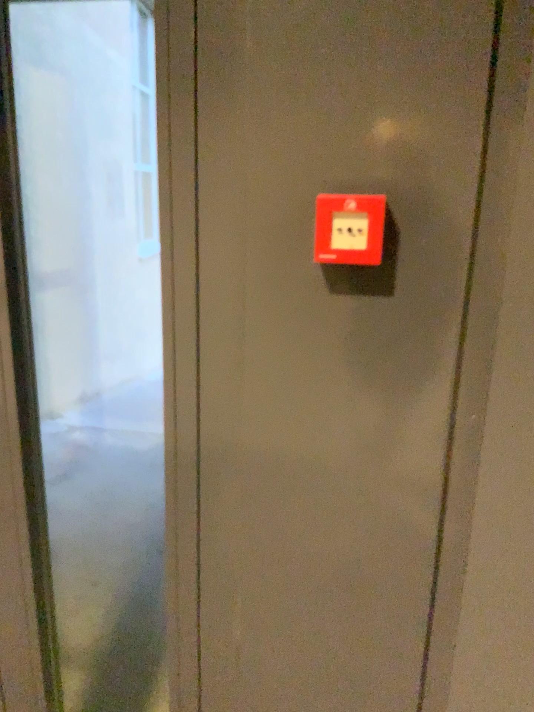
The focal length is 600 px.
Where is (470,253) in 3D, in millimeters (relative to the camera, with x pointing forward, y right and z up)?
(809, 275, 128)

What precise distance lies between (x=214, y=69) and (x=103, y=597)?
6.76 feet

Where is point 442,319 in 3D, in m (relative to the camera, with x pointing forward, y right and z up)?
(0.83, 0.24, 0.04)

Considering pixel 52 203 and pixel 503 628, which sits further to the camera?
pixel 52 203

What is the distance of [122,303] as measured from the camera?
3.40 meters

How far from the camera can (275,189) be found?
2.70ft

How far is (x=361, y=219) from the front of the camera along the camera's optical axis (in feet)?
2.53

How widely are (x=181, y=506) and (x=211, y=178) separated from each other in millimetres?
527

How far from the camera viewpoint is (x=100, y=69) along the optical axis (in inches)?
122

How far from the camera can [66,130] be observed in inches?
127

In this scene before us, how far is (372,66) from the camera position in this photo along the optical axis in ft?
2.50

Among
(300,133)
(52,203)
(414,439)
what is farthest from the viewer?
(52,203)

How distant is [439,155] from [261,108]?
24 cm

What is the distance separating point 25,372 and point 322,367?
525 mm

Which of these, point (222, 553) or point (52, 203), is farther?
point (52, 203)

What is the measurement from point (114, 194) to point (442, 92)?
9.07ft

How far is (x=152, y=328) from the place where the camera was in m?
3.39

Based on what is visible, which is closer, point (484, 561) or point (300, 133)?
point (300, 133)

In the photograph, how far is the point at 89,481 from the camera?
3164mm

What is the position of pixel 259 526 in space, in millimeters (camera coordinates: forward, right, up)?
(965, -12, -285)

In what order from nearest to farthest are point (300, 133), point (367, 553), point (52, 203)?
point (300, 133)
point (367, 553)
point (52, 203)

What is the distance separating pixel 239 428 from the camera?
0.93 metres

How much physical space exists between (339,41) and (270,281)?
320mm
